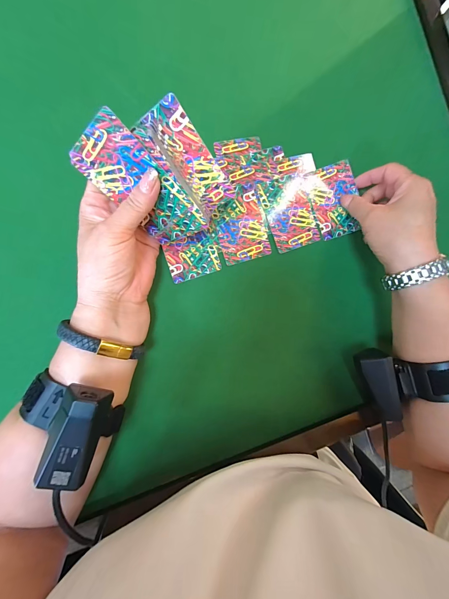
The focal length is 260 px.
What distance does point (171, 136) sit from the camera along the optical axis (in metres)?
0.20

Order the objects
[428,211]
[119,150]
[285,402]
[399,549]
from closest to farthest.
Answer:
[399,549] → [119,150] → [428,211] → [285,402]

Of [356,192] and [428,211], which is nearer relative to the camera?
[428,211]

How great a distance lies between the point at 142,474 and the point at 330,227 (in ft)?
1.16

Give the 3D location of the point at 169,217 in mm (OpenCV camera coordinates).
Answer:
(-50, -76, 238)

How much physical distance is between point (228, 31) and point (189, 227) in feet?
1.43

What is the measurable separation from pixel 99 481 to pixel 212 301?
0.22m

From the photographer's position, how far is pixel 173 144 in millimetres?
201

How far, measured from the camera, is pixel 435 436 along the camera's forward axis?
245mm

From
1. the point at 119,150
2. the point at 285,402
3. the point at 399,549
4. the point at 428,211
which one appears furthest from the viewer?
the point at 285,402

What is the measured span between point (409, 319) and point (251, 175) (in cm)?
22.9

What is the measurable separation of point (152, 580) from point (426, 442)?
260mm

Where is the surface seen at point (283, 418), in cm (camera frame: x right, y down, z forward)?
(6.8, 13.6, 29.8)

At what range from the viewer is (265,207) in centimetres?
30.9

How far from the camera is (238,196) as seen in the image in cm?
30.4

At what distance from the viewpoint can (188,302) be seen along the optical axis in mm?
294

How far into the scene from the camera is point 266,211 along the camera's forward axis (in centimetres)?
30.9

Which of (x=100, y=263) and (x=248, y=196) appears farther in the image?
(x=248, y=196)

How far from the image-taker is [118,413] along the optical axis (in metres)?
0.24

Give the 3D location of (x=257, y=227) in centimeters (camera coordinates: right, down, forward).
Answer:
(3.9, -8.6, 30.7)

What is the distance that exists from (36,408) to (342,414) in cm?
31.2

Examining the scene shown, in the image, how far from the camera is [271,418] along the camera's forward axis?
11.65 inches

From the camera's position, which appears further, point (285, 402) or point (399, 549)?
point (285, 402)
